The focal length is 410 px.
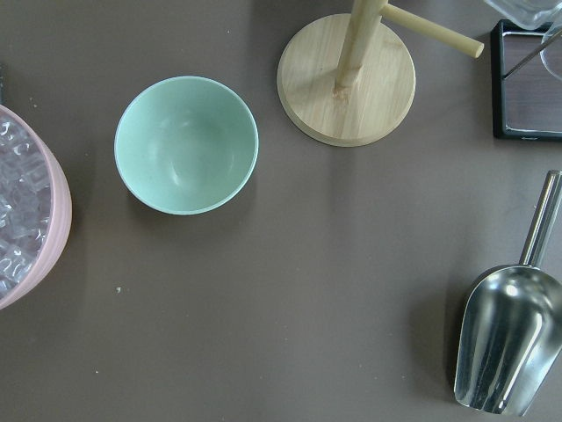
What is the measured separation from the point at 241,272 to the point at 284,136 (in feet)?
0.500

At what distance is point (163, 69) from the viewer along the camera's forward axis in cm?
45.1

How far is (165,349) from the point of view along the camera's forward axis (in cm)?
40.6

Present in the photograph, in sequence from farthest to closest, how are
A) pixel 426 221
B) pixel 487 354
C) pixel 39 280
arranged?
pixel 426 221, pixel 487 354, pixel 39 280

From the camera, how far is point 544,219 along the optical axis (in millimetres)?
406

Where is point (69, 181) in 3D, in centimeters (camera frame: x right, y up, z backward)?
(-22.6, 3.0, -43.1)

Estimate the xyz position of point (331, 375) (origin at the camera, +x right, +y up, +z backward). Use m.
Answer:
(0.049, -0.165, -0.402)

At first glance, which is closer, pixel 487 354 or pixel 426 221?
pixel 487 354

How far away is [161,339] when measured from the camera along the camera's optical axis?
40.7 cm

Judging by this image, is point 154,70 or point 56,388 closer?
point 56,388

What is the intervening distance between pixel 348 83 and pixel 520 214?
228mm

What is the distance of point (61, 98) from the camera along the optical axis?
446mm

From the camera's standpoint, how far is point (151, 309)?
1.351ft

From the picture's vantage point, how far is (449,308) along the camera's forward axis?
41.3cm

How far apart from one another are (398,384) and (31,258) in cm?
36.4

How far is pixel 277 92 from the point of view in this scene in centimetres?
44.7

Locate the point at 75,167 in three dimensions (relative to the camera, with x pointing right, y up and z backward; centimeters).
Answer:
(-22.1, 4.5, -43.4)

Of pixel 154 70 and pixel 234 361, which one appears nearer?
pixel 234 361

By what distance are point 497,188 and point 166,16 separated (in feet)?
1.351

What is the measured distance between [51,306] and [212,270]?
0.167m

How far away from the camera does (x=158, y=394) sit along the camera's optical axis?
39.9cm

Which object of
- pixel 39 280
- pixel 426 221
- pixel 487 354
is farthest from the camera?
pixel 426 221

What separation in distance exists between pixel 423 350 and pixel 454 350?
0.031 meters
